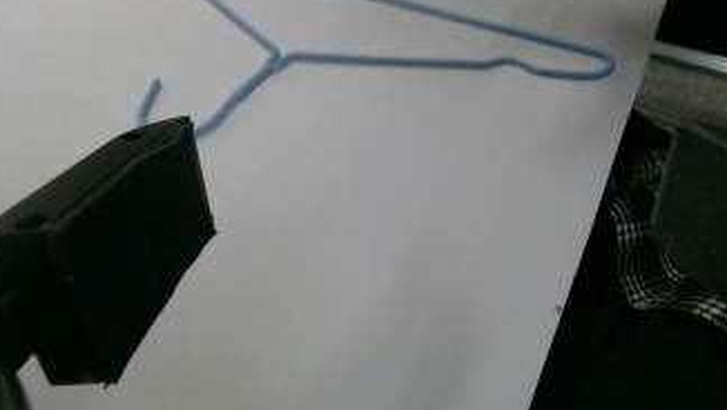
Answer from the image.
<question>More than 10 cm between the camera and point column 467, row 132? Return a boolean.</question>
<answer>True</answer>
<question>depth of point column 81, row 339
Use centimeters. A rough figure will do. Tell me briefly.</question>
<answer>Looks like 7 cm.</answer>
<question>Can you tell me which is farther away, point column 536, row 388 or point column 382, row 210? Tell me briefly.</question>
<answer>point column 382, row 210</answer>
